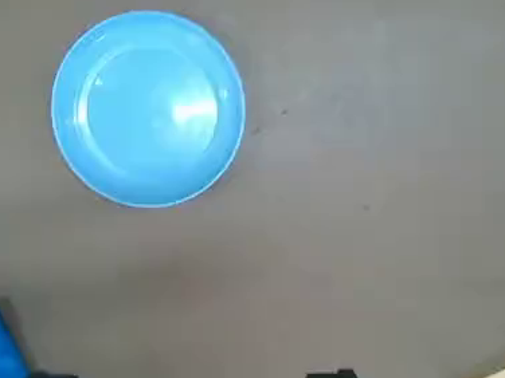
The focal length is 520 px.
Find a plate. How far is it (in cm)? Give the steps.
Pixel: (148, 98)
Edges: (148, 12), (148, 207)
Span in pixels = 207 - 12 = 195 px
True span ~ 19.6 cm
Depth = focal length * true span / span in pixels = 520 * 19.6 / 195 = 52.3 cm
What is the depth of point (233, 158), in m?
0.534
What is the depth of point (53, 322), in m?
0.586
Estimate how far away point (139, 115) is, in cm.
54.5
